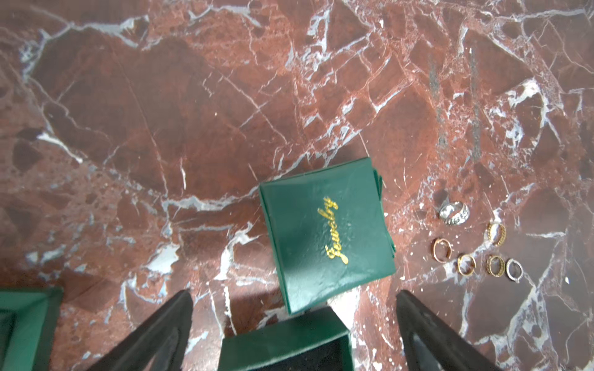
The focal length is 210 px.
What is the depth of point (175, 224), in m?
0.14
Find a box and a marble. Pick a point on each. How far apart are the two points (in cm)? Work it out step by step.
Box: pixel (333, 245), depth ≈ 14.5 cm
Marble: pixel (165, 103), depth ≈ 14.6 cm
Difference in the image plane ≈ 14.9 cm
Depth difference = 14.6 - 14.5 = 0.1 cm
Distance = sqrt(difference in the image plane^2 + depth difference^2) = sqrt(14.9^2 + 0.1^2) = 14.9 cm
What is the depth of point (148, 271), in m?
0.14
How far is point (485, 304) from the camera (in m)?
0.20
